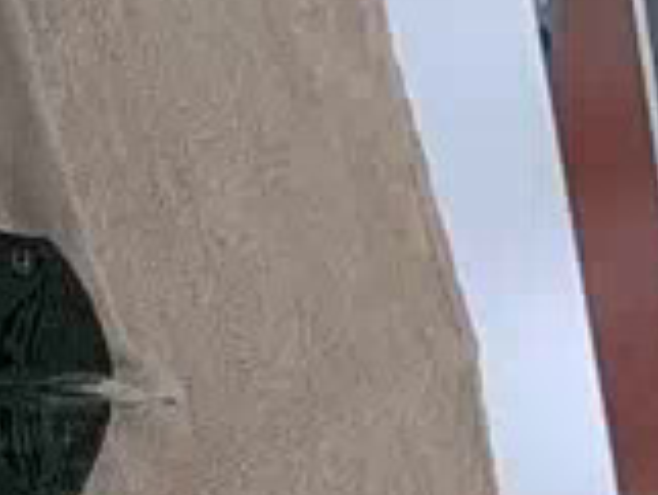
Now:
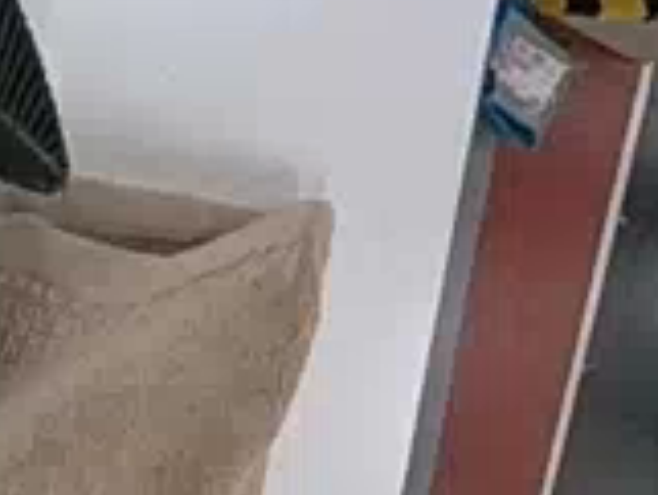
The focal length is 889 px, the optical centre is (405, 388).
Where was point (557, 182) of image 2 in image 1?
[587, 84]
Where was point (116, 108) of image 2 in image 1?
out of view
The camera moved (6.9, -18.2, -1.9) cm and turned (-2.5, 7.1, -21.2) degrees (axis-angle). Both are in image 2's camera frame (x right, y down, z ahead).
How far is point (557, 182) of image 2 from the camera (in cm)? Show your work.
Same point in image 1: (587, 84)
Lens distortion: small
Without the rotation = (587, 84) rotated by (2.5, -7.1, 21.2) degrees = (582, 115)
Disparity in y = 115 − 182 = -67 px
Pixels from centre = 115 − 388 = -273 px
Depth = (focal length × move down − pixels from centre × move ahead) / disparity = (889 × (-18.2) − (-273) × (-1.9)) / (-67) = (-16179.8 − 518.7) / (-67) = -16698.5 / (-67) = 249.2 cm
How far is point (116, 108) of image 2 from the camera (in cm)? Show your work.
Same point in image 1: out of view, so can't triangulate
Depth ≈ 26.7 cm
